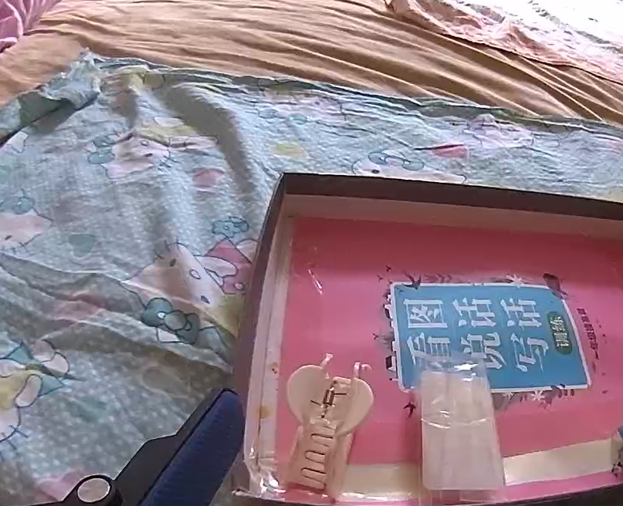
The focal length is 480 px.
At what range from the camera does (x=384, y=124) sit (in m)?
0.469

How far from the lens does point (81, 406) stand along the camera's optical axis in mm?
234

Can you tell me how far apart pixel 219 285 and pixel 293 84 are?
30.4 cm

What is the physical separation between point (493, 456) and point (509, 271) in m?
0.159

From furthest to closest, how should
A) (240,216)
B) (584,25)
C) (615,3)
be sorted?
(615,3)
(584,25)
(240,216)

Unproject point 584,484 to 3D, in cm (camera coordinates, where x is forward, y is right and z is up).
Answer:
(20.0, 13.8, -12.6)

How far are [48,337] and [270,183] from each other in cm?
20.7

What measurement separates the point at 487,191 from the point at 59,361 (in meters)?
0.317

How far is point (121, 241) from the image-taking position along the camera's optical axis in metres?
0.336

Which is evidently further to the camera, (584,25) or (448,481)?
(584,25)

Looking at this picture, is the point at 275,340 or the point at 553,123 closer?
the point at 275,340

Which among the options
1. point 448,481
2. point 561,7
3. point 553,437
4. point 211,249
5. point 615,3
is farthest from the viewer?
point 615,3

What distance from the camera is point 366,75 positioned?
0.556 m

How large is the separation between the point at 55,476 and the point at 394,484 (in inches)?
6.85

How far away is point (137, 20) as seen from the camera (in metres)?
0.711

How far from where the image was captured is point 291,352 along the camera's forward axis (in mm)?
271

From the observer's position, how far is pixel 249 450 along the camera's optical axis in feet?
0.704

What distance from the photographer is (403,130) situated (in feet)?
1.520

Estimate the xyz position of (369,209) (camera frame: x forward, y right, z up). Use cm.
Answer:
(34.9, 4.2, 3.2)

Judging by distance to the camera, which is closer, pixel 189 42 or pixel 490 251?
pixel 490 251

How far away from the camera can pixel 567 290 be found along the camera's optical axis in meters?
0.305

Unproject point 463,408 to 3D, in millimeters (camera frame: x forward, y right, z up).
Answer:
(221, 74, -79)

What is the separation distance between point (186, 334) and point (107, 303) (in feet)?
0.213
